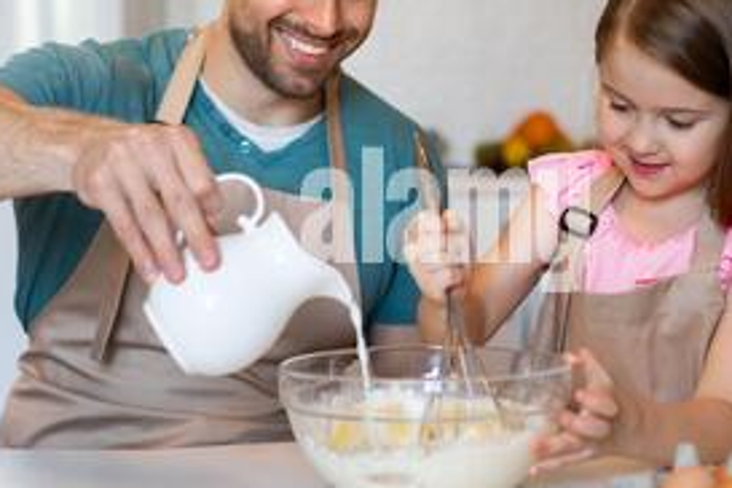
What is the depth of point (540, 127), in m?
3.265
